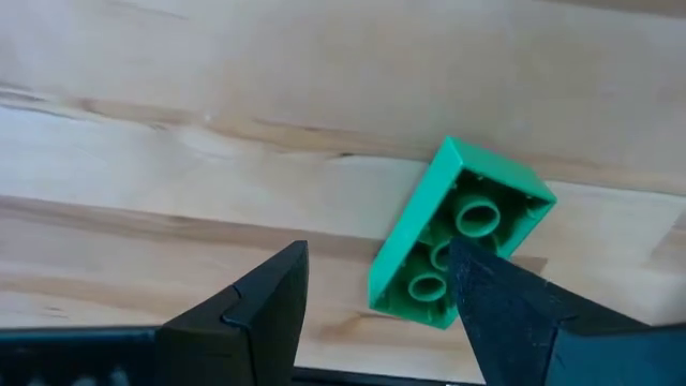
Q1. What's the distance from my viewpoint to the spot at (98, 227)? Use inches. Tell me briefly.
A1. About 5.5 inches from the camera.

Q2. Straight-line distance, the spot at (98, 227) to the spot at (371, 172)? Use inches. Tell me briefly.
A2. Around 4.5 inches, point to point.

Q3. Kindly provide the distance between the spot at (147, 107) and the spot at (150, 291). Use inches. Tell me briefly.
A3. About 3.5 inches, straight-line.

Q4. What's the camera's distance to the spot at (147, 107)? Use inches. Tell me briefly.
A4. 4.4 inches.

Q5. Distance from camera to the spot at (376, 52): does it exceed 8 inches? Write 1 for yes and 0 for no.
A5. 0

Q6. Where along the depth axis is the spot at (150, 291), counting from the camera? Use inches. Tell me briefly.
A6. Depth: 6.2 inches.

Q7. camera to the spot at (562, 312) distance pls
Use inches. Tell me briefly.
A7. Maybe 2.4 inches.

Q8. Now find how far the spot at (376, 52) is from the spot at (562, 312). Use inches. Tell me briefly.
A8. approx 3.1 inches

